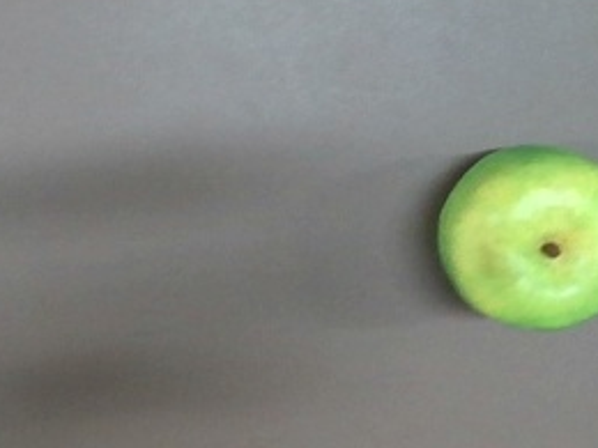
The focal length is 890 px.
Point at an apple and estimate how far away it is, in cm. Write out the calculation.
Location: (539, 221)
Opposite edges: (539, 145), (539, 327)
Size in the image = 327 - 145 = 182 px
True size ≈ 7.7 cm
Distance = focal length × true size / size in the image = 890 × 7.7 / 182 = 37.7 cm
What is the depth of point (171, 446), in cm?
46.0
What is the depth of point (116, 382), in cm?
45.3
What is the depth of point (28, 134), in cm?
42.5
